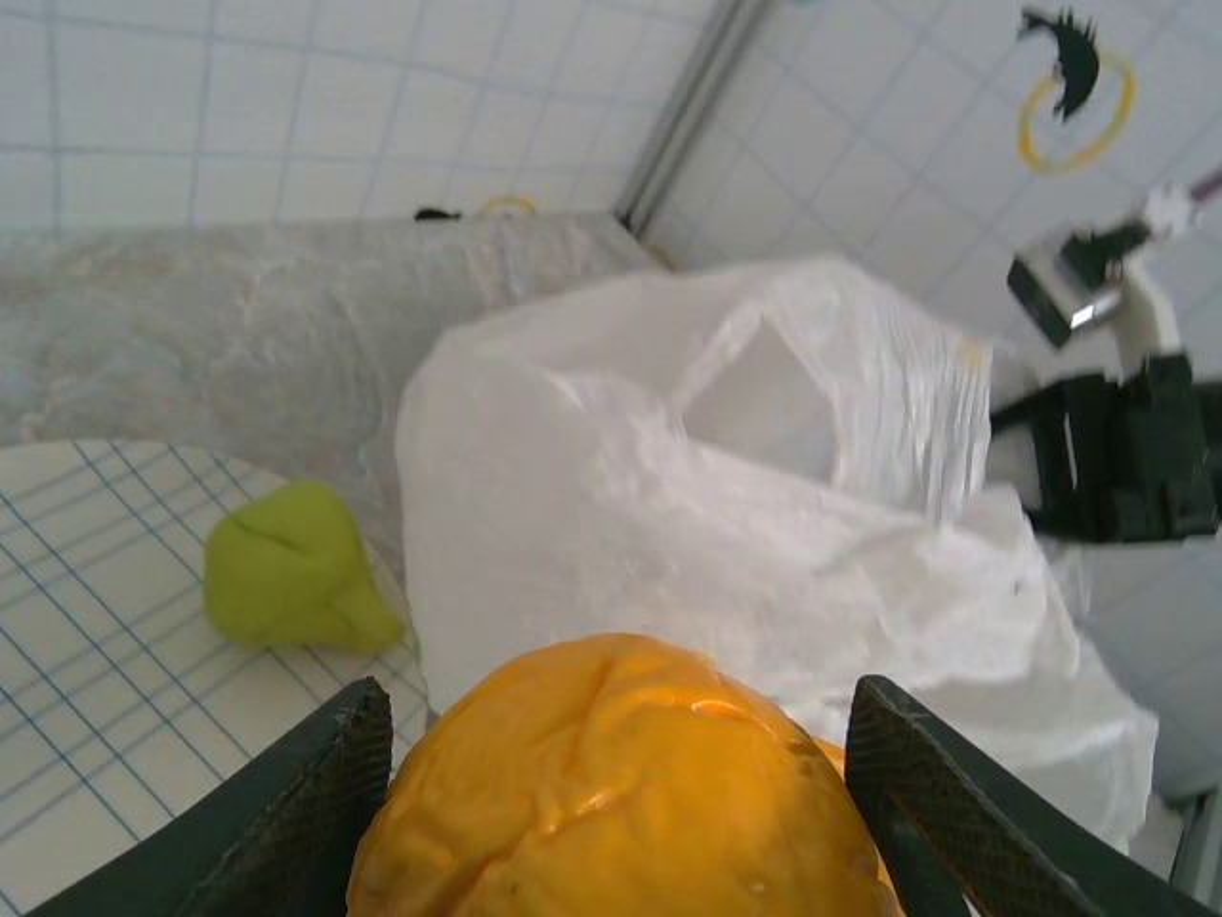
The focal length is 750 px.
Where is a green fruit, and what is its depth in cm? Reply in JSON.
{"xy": [296, 570], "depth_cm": 30.1}
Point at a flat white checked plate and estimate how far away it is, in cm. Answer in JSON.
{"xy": [96, 650], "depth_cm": 30.5}
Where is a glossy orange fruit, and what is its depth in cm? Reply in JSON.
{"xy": [621, 784], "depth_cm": 6.9}
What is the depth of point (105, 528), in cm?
33.8
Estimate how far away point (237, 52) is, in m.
0.46
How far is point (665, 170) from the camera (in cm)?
77.2
